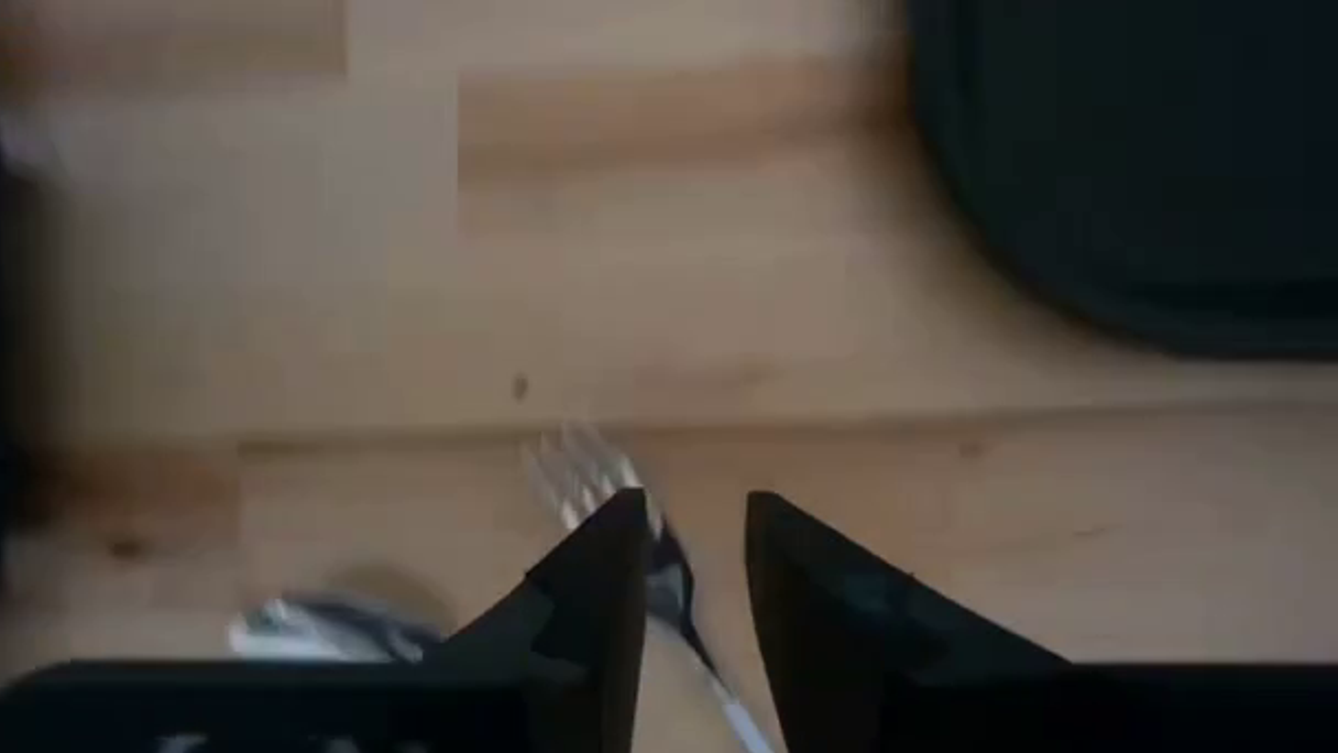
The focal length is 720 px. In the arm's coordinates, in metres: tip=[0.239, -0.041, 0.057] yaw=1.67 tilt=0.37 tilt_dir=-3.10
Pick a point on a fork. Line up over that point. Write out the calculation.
Fork: at (588, 476)
Going straight down, the gripper lands at: (675, 485)
Gap right in the picture ≈ -0.022 m
Gap up in the picture ≈ 0.002 m
Picture right, in the arm's axes = (cos(yaw), sin(yaw)) = (cos(1.67), sin(1.67)) = (-0.099, 0.995)
Picture up, in the arm's axes = (-sin(yaw), cos(yaw)) = (-0.995, -0.099)
Move = gap right × picture right + gap up × picture up = -0.022 × (-0.099, 0.995) + 0.002 × (-0.995, -0.099) = (0.000, -0.022) m
New position = tip + move = (0.239, -0.041) + (0.000, -0.022) = (0.239, -0.063) m
Length of the move = √(0.000² + (-0.022)²) = 0.022 m
Lined up to begin with (within 0.02 m)? 0.022 ≥ 0.02, so no
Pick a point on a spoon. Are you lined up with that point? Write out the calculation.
Spoon: at (337, 630)
Going straight down, the gripper lands at: (675, 485)
Gap right in the picture ≈ -0.087 m
Gap up in the picture ≈ -0.037 m
Picture right, in the arm's axes = (cos(yaw), sin(yaw)) = (cos(1.67), sin(1.67)) = (-0.099, 0.995)
Picture up, in the arm's axes = (-sin(yaw), cos(yaw)) = (-0.995, -0.099)
Move = gap right × picture right + gap up × picture up = -0.087 × (-0.099, 0.995) + (-0.037) × (-0.995, -0.099) = (0.045, -0.083) m
New position = tip + move = (0.239, -0.041) + (0.045, -0.083) = (0.284, -0.124) m
Length of the move = √(0.045² + (-0.083)²) = 0.094 m
Lined up (within 0.02 m)? 0.094 ≥ 0.02, so no
